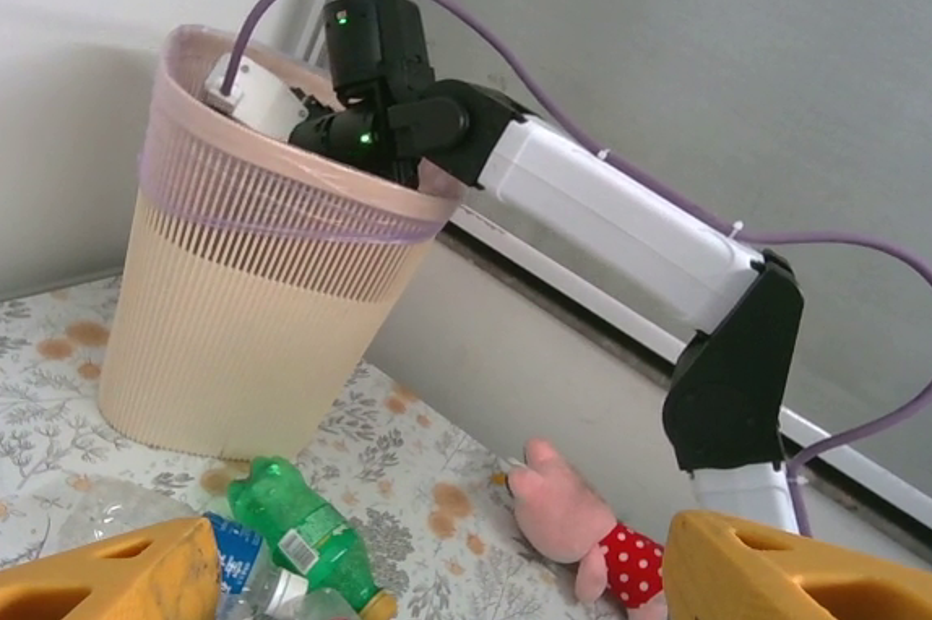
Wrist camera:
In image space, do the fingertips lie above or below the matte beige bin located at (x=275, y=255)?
The fingertips appear below the matte beige bin located at (x=275, y=255) in the frame.
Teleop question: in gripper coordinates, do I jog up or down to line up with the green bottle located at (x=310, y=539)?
You'd move down.
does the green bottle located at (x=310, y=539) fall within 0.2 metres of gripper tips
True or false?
False
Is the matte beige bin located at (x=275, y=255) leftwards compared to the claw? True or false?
True
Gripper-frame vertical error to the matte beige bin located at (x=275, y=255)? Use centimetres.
Shift 8.9 centimetres down.
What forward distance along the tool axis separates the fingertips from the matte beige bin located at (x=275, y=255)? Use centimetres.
The matte beige bin located at (x=275, y=255): 35.7 centimetres.
